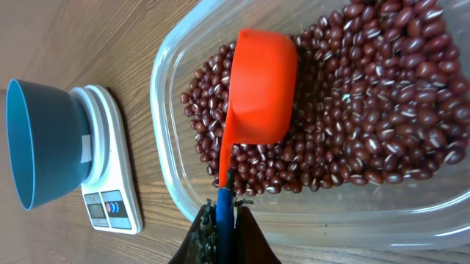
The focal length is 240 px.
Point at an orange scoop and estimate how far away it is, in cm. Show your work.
Pixel: (263, 74)
Opposite edges: (228, 107), (290, 115)
Size in the image = sqrt((290 - 228)**2 + (115 - 107)**2) = 63 px
True size ~ 3.1 cm
Distance from the camera = focal length * true size / size in the image = 240 * 3.1 / 63 = 11.8 cm
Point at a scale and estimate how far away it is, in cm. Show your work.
Pixel: (108, 191)
Opposite edges: (88, 85), (117, 232)
Size in the image = sqrt((117 - 88)**2 + (232 - 85)**2) = 150 px
True size ~ 21.5 cm
Distance from the camera = focal length * true size / size in the image = 240 * 21.5 / 150 = 34.4 cm
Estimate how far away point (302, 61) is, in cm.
13.6
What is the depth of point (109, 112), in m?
0.313
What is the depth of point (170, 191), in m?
0.143
